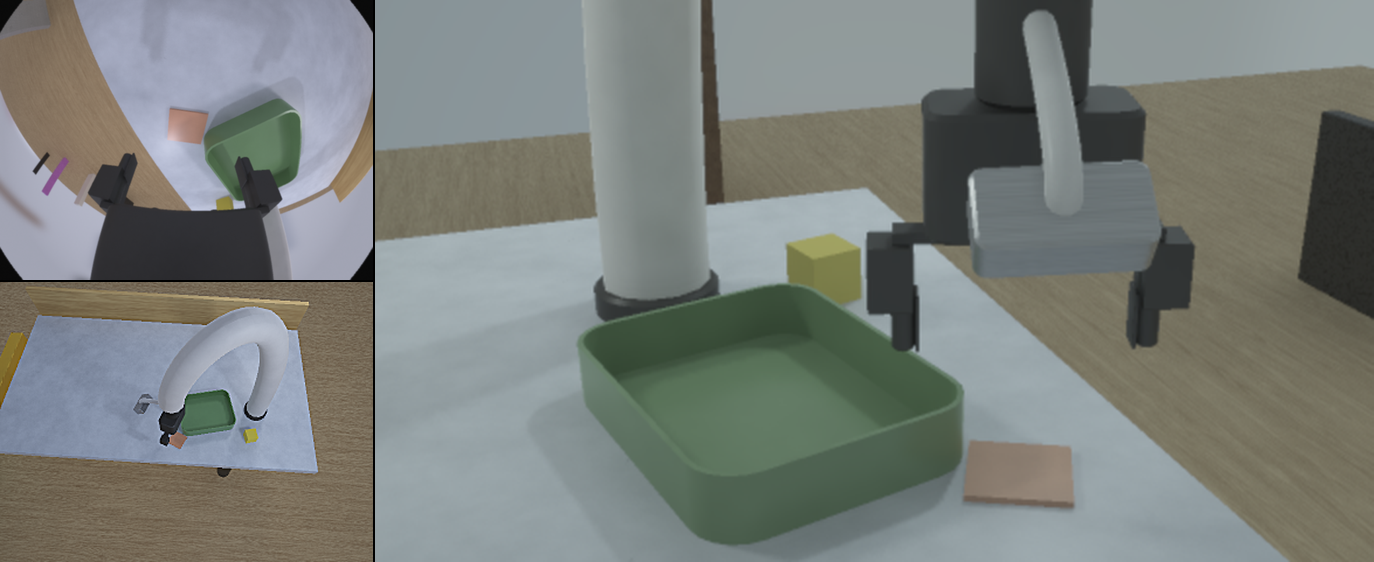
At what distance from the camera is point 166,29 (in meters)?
0.121

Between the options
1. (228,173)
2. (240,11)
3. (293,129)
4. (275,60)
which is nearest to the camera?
(240,11)

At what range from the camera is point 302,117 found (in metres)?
0.180

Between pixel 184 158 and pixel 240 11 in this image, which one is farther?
pixel 184 158

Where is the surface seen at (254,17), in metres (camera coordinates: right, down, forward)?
(0.085, -0.152, 0.100)

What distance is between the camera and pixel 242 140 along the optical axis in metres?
0.215

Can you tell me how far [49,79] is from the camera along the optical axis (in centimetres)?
90.9

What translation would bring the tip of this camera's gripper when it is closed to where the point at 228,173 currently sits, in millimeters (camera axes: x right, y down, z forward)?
(90, 52, 141)

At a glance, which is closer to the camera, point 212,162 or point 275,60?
point 275,60

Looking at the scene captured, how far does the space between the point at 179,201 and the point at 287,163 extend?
241.4 centimetres

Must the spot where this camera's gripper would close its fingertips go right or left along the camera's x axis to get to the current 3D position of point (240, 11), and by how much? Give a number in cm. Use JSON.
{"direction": "right", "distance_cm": 6.6}

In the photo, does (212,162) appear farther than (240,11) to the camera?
Yes

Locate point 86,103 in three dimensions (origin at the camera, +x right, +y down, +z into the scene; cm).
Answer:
(-110.0, -40.3, 115.7)

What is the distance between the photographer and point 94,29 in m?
0.109

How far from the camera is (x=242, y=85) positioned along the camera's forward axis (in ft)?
0.531

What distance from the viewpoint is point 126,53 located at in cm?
13.8

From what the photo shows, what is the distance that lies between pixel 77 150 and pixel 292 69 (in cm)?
242.8

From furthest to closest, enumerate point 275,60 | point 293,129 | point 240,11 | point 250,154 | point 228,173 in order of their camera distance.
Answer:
point 228,173 → point 250,154 → point 293,129 → point 275,60 → point 240,11

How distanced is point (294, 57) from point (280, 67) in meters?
0.032

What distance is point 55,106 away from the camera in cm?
115.0

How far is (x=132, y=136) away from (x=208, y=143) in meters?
1.386

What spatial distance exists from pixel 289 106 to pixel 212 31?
0.467ft

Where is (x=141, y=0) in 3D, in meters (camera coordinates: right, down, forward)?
(-0.055, -0.170, 0.093)

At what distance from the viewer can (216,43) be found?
0.428 ft

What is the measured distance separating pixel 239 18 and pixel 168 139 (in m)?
0.208

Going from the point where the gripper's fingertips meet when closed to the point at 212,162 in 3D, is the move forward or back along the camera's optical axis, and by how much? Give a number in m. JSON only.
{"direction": "forward", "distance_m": 0.091}

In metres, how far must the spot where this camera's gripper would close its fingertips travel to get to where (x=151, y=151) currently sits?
0.130
